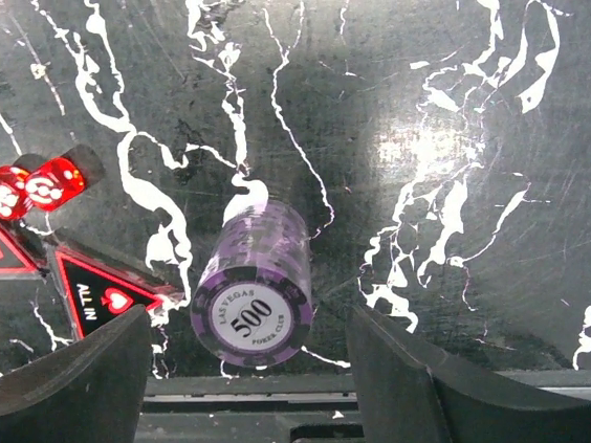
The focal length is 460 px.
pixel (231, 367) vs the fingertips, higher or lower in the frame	lower
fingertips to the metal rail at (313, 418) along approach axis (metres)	0.011
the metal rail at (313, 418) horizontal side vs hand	right
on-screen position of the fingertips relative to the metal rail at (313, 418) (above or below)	above
